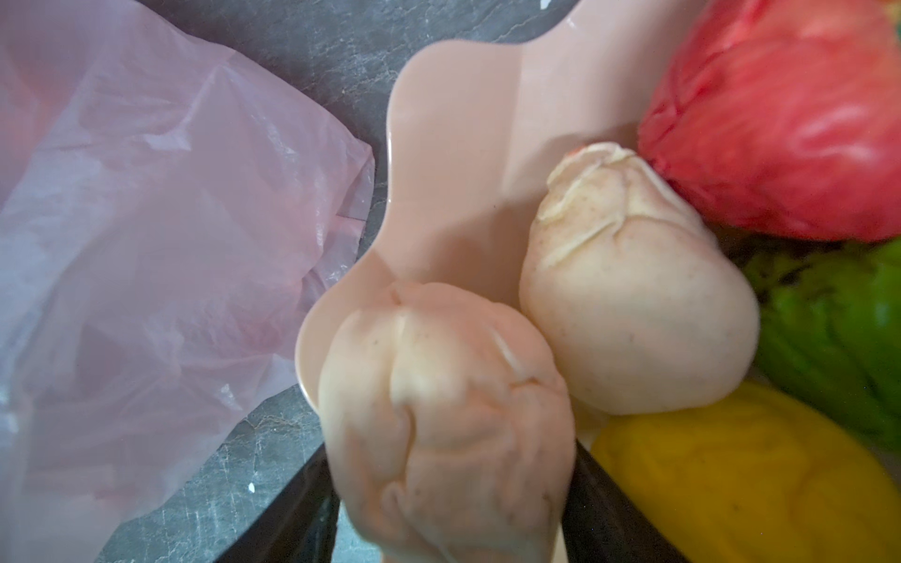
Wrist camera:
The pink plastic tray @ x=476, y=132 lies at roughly 0.120 m from the camera.
